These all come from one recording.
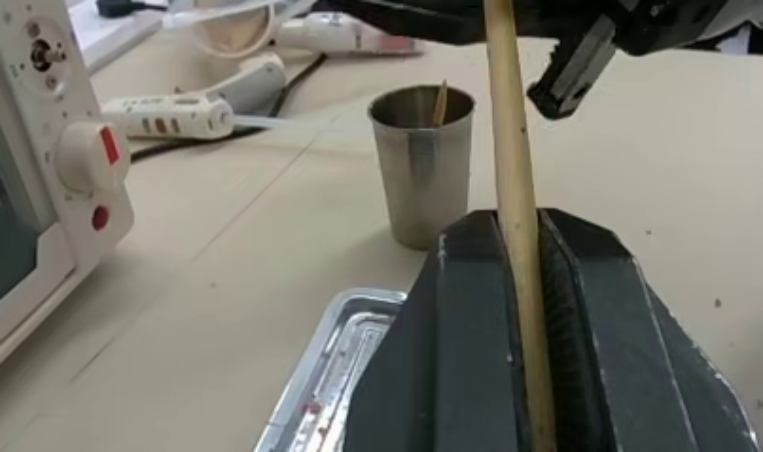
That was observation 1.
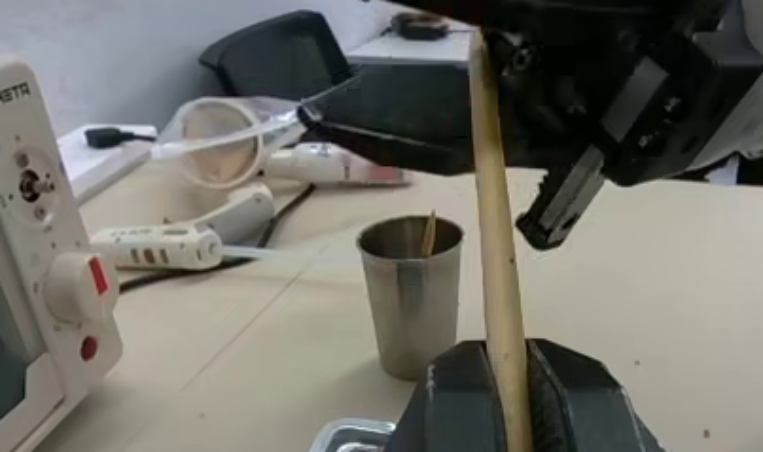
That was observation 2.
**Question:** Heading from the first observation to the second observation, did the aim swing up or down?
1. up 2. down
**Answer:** 1. up

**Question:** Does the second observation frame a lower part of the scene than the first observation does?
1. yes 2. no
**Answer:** 2. no

